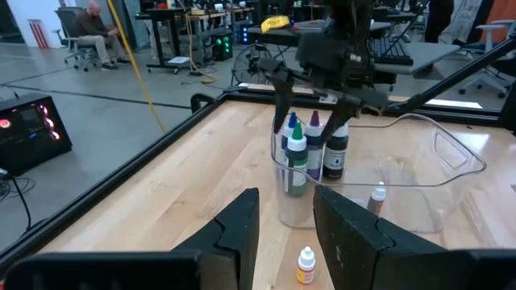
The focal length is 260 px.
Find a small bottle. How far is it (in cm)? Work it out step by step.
Pixel: (337, 142)
Endpoints: (326, 148), (345, 151)
Apparent size = √((345 − 326)² + (151 − 148)²) = 19 px
True size ≈ 3.2 cm
Distance from the camera = focal length × true size ÷ apparent size = 260 × 3.2 ÷ 19 = 43.8 cm
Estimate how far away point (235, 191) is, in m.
0.43
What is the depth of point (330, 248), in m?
0.09
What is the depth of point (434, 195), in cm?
41.1
